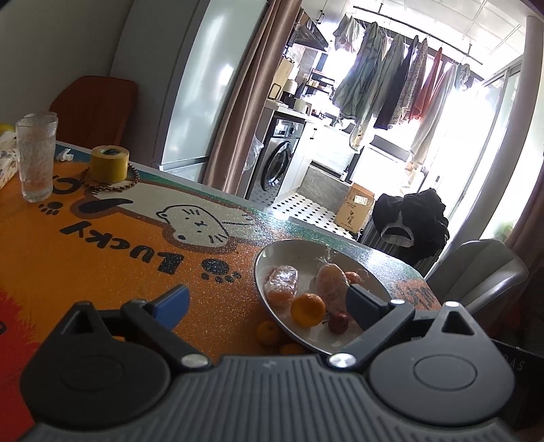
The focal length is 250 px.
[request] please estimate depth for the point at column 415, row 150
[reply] I'd say 1.687 meters.
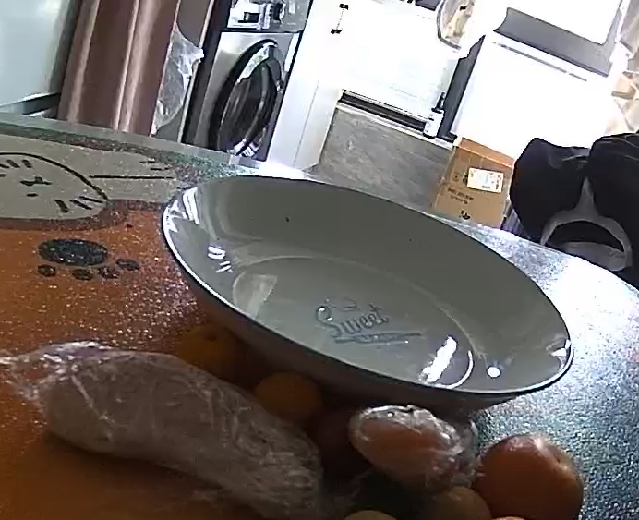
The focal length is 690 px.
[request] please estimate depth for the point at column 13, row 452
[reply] I'd say 0.204 meters.
